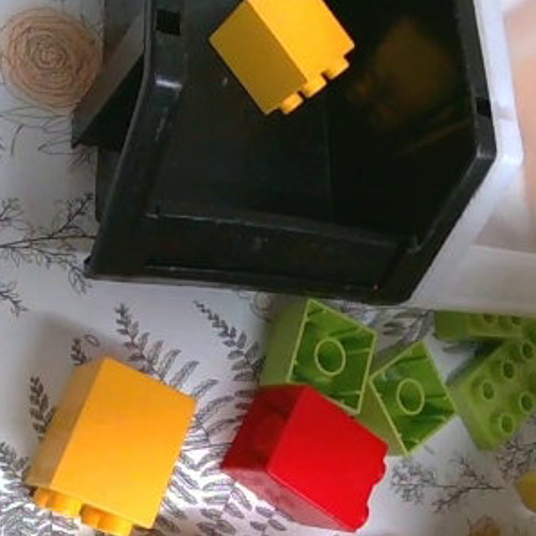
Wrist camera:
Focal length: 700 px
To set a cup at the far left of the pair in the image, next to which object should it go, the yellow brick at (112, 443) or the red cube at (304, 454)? the yellow brick
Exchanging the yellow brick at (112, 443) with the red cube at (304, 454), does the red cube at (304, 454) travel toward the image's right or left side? left
